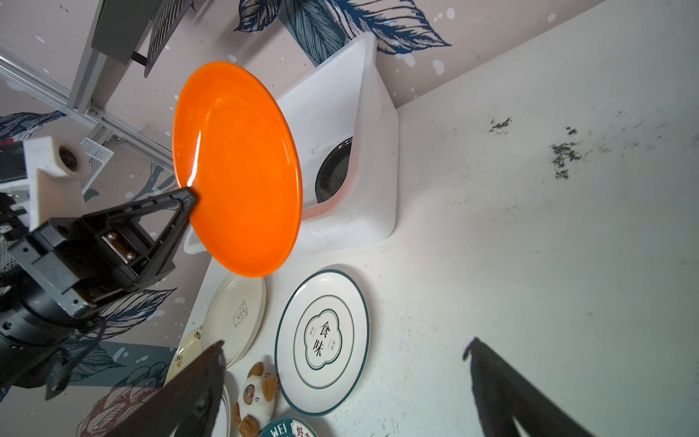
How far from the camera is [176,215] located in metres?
0.22

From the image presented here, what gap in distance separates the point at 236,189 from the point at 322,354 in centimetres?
26.5

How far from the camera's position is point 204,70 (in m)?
0.17

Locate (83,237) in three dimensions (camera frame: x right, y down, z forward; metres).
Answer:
(-0.203, 0.017, 0.187)

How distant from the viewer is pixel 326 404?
31.0cm

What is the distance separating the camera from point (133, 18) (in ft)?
0.93

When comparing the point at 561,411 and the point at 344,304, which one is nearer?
the point at 561,411

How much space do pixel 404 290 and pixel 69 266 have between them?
31.9 cm

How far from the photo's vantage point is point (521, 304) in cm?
24.5

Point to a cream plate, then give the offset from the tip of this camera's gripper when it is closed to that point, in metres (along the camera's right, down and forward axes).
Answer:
(236, 318), offset (-0.238, 0.155, 0.426)

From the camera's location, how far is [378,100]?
0.34 metres

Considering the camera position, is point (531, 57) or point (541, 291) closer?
point (541, 291)

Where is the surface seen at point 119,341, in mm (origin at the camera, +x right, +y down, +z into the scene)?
(-558, 289, 596)

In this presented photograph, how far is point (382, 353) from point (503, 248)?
7.34 inches

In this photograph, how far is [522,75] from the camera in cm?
35.7

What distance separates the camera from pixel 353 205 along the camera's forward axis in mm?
286

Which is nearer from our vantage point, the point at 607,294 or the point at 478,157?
the point at 607,294

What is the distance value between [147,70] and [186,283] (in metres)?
0.57
